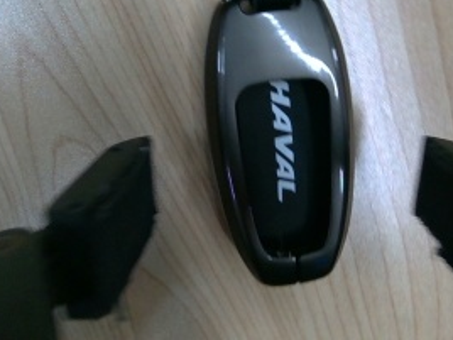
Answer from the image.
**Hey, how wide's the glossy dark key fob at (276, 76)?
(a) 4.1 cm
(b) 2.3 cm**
a

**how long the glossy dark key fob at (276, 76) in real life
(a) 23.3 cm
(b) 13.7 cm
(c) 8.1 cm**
c

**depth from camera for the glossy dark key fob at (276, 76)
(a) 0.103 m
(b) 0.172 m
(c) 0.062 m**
a

